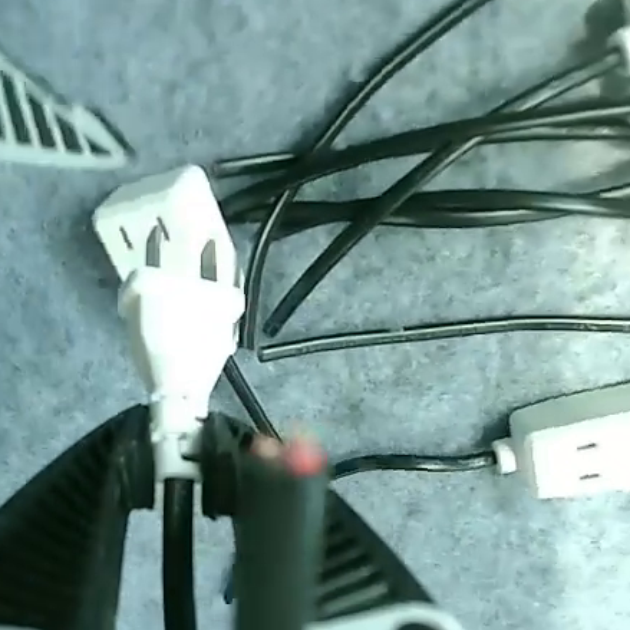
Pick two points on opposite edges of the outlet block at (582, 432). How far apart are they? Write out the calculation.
True size ~ 3.3 cm
Edges: (574, 394), (595, 493)
Size in pixels = sqrt((595 - 574)**2 + (493 - 394)**2) = 101 px
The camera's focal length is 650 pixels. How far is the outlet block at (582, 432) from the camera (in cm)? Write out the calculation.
Distance = focal length * true size / size in pixels = 650 * 3.3 / 101 = 21.2 cm
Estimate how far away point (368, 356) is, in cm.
21.3
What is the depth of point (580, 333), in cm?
21.2
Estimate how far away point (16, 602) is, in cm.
8.0
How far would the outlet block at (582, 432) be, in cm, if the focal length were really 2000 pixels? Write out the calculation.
Distance = focal length * true size / size in pixels = 2000 * 3.3 / 101 = 65.3 cm
